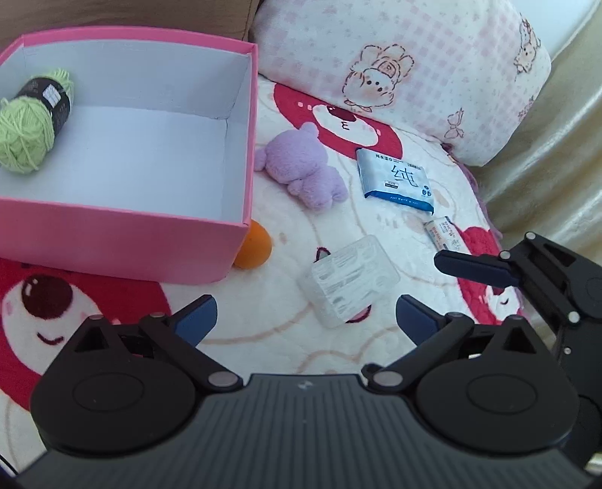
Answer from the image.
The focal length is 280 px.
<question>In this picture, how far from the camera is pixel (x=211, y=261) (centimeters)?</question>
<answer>About 17.0 cm</answer>
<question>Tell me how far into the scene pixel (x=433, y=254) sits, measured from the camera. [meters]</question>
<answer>About 0.349 m</answer>
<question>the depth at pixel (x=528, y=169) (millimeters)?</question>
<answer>About 597 mm</answer>
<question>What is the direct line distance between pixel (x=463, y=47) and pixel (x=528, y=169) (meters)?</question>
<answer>About 0.470 m</answer>
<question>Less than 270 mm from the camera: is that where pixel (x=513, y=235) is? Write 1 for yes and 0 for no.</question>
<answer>0</answer>
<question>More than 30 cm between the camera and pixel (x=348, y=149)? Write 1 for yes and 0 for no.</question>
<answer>1</answer>
